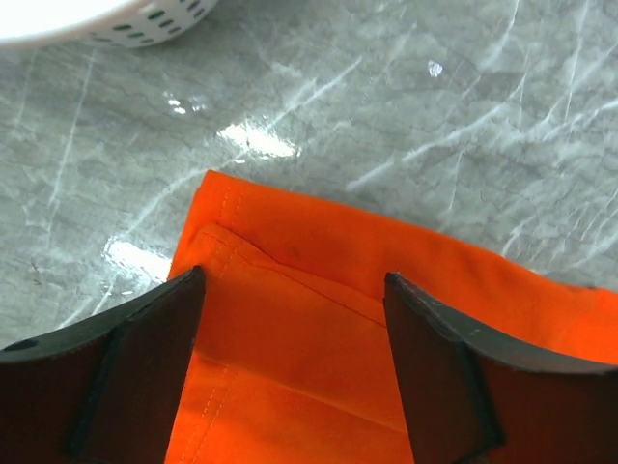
> Along the viewing direction, how far away is the spot at 61,15?
3.0 inches
> Along the viewing direction, how far away is the spot at 452,428?
3.1 inches
> Along the viewing direction, how far away is the spot at 221,235?
6.4 inches
> Along the viewing direction, how far away is the spot at 73,290?
6.8 inches
> Along the viewing direction, how far away is the spot at 277,334?
6.5 inches
> Along the viewing direction, how far away is the spot at 536,144?
7.0 inches
> In this picture, how far from the camera is the spot at 195,113?
6.5 inches
> Give me the direct distance from the spot at 73,290 to the spot at 195,113.
3.9 inches
